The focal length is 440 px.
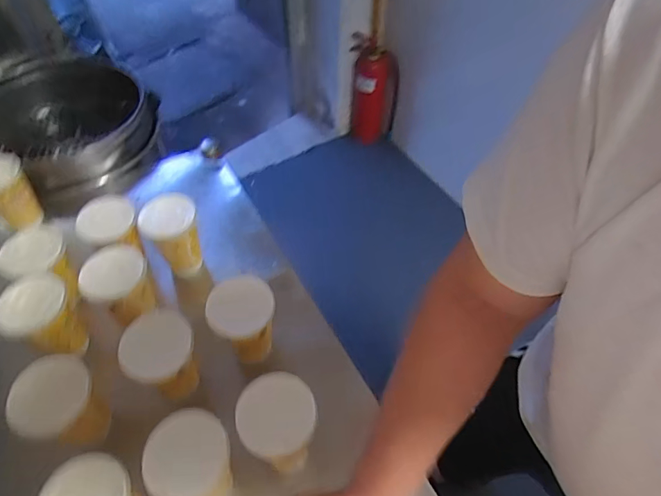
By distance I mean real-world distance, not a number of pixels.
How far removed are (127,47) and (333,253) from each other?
5.348 ft

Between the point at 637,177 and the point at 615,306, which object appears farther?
the point at 615,306

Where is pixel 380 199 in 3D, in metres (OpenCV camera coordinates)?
(0.257, -0.254, 2.328)

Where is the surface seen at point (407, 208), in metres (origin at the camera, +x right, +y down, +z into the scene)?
(0.408, -0.212, 2.389)

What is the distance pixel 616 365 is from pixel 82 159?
2.726 ft

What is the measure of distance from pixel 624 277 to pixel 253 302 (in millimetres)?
366

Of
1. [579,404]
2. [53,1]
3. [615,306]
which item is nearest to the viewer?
[615,306]

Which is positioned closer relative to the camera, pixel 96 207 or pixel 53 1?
pixel 96 207

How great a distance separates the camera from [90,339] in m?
0.594

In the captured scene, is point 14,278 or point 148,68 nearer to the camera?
point 14,278

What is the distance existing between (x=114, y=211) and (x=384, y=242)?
2011mm

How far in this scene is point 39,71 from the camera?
0.835m

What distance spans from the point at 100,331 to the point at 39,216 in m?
0.244

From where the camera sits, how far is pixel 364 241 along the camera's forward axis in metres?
2.477

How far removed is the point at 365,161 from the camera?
2.094 m

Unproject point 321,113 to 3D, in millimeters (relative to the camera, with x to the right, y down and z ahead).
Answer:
(-44, -606, 1994)

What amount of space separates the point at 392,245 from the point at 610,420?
2253 millimetres

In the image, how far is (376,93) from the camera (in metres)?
1.818

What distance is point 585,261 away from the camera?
269 mm

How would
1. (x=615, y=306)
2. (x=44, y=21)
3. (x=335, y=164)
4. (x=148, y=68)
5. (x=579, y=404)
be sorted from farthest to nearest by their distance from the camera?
(x=148, y=68) > (x=335, y=164) > (x=44, y=21) > (x=579, y=404) > (x=615, y=306)

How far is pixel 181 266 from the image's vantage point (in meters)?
0.641

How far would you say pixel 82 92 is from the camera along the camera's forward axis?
0.902 m

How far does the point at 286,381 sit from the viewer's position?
17.93 inches
